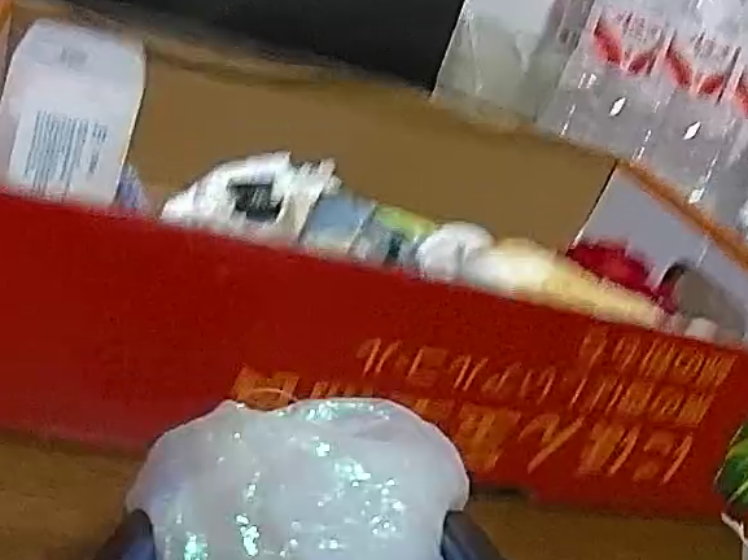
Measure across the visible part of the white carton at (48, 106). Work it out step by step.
Real size ≈ 4.0 cm
Edges: (0, 93), (132, 131)
Apparent size = √((132 - 0)² + (131 - 93)²) = 137 px
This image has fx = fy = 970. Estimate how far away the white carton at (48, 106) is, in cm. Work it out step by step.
Depth = focal length · real size / apparent size = 970 · 4.0 / 137 = 28.3 cm
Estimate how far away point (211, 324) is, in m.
0.236
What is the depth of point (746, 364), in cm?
27.8
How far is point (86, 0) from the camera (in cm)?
49.3
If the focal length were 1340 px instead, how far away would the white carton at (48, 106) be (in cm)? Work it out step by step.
Depth = focal length · real size / apparent size = 1340 · 4.0 / 137 = 39.1 cm
